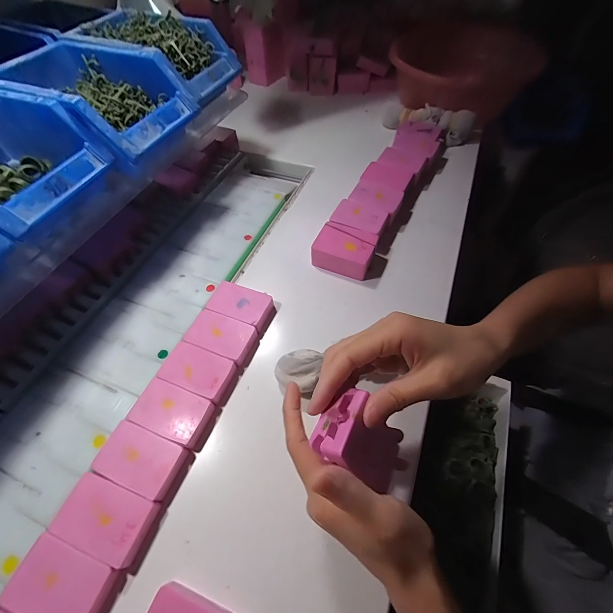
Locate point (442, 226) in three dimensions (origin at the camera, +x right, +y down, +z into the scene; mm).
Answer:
(198, -116, 445)

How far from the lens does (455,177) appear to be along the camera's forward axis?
0.496m

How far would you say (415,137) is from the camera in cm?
49.0

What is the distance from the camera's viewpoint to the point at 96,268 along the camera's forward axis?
396 millimetres

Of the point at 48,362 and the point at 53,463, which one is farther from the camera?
the point at 48,362

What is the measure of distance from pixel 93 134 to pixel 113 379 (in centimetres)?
24.3

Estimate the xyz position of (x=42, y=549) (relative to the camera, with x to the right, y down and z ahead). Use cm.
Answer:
(-20.0, 18.4, 23.2)

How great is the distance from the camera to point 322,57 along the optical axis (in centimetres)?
58.8

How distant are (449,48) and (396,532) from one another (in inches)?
29.91

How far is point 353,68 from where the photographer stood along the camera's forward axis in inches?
24.82

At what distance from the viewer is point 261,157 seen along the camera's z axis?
550 mm

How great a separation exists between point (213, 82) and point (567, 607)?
26.30 inches

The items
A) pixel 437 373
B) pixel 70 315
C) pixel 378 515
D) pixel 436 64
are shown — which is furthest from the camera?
pixel 436 64

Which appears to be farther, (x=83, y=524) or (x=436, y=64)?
(x=436, y=64)

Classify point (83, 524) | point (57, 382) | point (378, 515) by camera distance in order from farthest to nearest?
point (57, 382)
point (83, 524)
point (378, 515)

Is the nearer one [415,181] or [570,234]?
[415,181]

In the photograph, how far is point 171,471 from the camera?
26.2 cm

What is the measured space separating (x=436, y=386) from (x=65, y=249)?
0.340 m

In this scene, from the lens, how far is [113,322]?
0.355 metres

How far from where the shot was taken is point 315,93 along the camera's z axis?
2.168 feet

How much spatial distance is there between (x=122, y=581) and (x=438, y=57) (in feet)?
2.879

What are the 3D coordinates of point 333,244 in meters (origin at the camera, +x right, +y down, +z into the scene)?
(0.033, -0.076, 0.375)

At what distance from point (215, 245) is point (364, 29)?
0.565m
